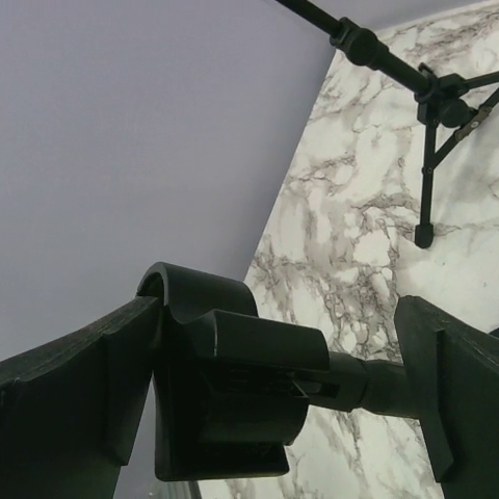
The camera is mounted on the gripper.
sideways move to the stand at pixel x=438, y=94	0.114 meters right.
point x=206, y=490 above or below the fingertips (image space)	Below.
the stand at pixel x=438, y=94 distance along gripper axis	0.206 meters.
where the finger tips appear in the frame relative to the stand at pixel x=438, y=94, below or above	Below.
